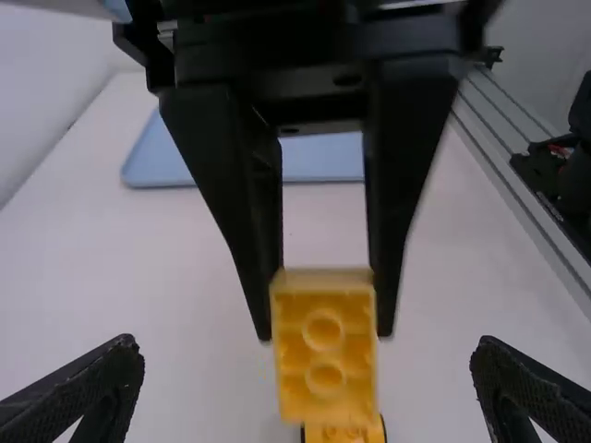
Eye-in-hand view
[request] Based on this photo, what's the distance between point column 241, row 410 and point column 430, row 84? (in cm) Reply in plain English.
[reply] Point column 430, row 84 lies at a distance from point column 241, row 410 of about 28.9cm.
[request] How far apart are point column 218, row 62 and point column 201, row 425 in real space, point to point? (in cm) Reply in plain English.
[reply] Measured in 3D, the distance from point column 218, row 62 to point column 201, row 425 is 28.4cm.
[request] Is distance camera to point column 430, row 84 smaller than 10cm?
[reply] Yes
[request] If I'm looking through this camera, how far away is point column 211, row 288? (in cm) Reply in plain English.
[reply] In this image, the depth of point column 211, row 288 is roughly 38.0cm.
